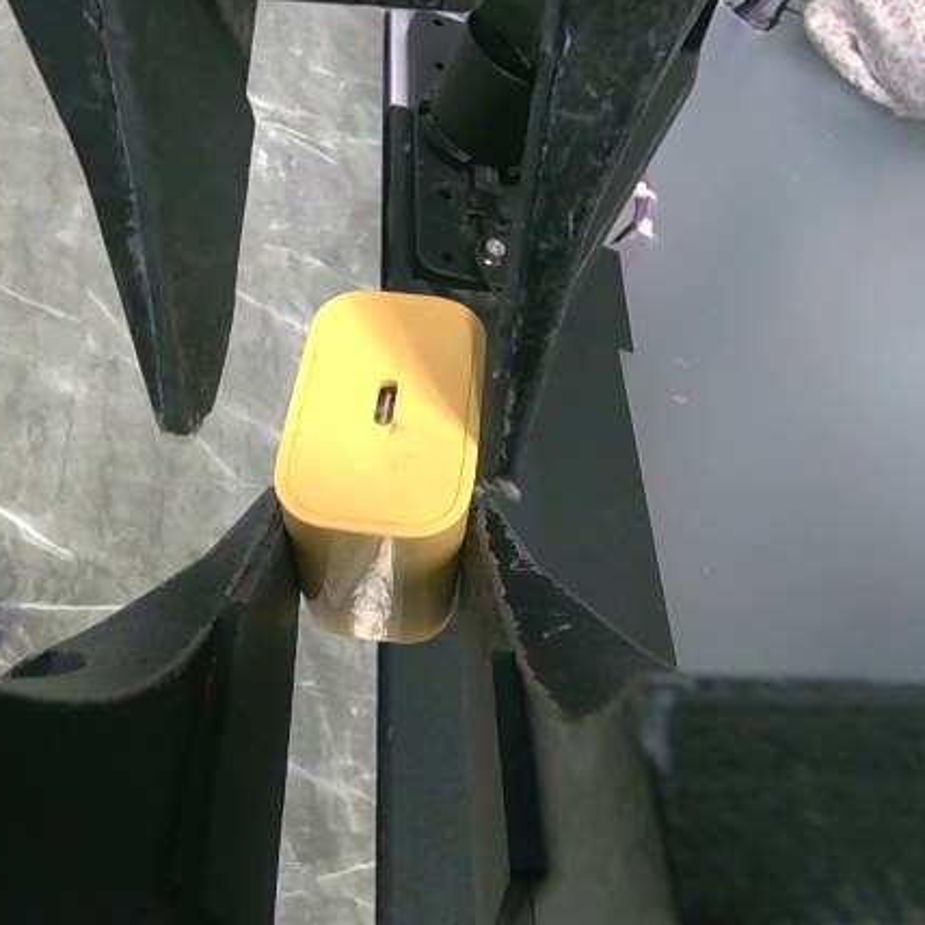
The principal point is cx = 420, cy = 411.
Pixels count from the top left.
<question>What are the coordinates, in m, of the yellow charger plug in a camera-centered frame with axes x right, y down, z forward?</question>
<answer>(-0.006, 0.005, 0.117)</answer>
